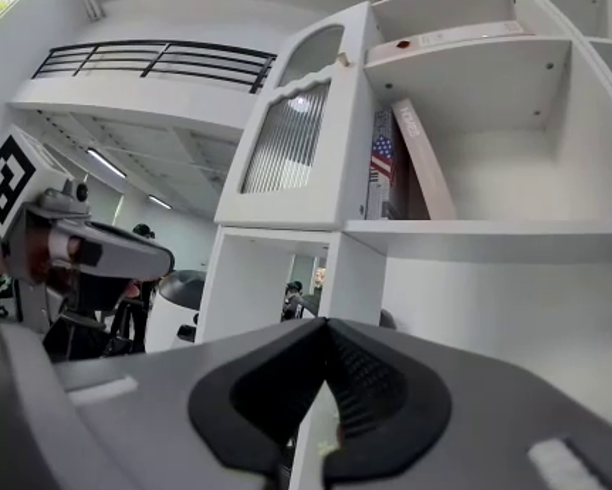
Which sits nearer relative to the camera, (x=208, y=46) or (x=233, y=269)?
(x=233, y=269)

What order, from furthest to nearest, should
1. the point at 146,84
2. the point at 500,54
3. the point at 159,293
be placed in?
the point at 146,84, the point at 159,293, the point at 500,54

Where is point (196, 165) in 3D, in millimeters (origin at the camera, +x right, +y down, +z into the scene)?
(-1661, -1148, 2921)

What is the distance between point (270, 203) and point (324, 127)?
15.4 cm

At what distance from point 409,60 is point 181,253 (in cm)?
737.0

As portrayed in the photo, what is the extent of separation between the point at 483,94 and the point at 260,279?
637 mm

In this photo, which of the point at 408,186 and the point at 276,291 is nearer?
the point at 408,186

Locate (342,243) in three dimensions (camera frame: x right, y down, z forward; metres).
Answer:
(0.048, -0.001, 0.277)

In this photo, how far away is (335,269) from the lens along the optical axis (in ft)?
0.877

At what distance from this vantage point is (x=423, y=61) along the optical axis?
0.260 metres

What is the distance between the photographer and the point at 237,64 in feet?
6.860

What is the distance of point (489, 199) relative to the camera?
1.149ft

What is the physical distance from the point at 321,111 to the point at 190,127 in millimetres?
2275

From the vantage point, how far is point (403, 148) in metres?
0.401

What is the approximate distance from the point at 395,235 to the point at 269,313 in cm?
41.7

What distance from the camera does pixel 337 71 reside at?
33.0 centimetres

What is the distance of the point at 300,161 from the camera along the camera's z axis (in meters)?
0.341

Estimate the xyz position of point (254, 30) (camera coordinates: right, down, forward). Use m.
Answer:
(-0.779, -2.853, 2.048)

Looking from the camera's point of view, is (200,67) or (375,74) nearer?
(375,74)

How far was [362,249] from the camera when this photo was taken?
0.324 metres

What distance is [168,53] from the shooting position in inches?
77.57

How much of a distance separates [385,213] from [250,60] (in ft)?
9.800

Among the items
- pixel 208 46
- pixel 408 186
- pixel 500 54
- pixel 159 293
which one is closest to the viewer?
pixel 500 54
